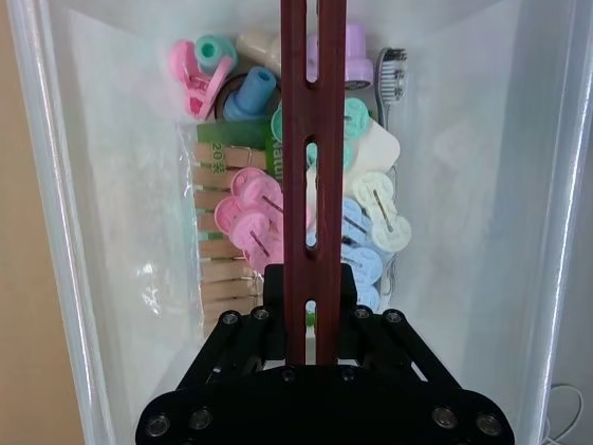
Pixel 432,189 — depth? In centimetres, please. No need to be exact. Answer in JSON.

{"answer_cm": 28}

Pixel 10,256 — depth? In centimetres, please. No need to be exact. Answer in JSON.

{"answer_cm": 35}

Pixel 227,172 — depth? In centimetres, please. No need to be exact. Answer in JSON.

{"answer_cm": 25}

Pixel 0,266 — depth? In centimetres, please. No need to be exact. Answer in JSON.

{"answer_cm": 35}

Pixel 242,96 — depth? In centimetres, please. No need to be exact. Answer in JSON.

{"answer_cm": 24}

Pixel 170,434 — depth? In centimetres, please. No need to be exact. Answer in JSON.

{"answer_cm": 10}

